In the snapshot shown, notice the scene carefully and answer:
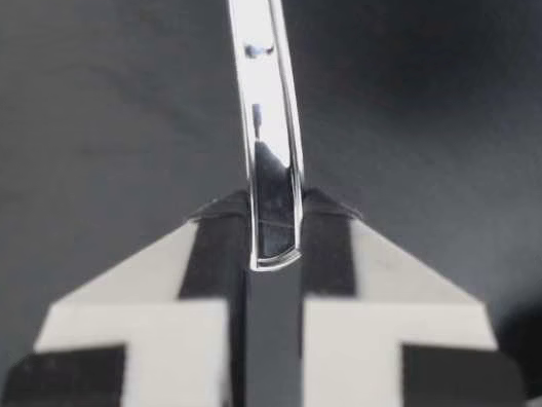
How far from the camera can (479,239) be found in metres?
0.199

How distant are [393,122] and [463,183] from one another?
0.027m

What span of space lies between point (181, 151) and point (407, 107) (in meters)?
0.077

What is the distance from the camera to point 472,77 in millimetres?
181

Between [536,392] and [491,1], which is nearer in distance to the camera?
[491,1]

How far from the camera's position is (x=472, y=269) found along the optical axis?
0.203 meters

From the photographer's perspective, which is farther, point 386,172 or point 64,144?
point 64,144

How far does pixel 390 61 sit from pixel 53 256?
0.153 m

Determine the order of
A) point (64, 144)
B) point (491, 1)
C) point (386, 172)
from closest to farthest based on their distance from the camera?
point (491, 1) < point (386, 172) < point (64, 144)

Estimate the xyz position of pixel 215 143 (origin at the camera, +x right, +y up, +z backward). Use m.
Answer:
(-0.018, 0.020, -0.215)

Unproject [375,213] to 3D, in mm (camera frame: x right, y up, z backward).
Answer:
(33, -3, -206)

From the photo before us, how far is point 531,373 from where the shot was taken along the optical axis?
0.692 ft

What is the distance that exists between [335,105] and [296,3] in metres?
0.031

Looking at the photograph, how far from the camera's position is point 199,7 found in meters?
0.198

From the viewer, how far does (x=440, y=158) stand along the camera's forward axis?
0.634ft

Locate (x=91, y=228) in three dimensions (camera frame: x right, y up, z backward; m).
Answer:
(-0.068, -0.010, -0.247)

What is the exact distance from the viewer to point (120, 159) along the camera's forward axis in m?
0.230

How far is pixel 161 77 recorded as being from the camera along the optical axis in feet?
0.696

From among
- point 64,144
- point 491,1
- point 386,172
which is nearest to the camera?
point 491,1

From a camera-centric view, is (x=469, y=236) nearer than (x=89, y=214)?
Yes

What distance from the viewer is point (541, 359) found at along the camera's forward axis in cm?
20.8

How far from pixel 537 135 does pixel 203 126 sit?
101 mm
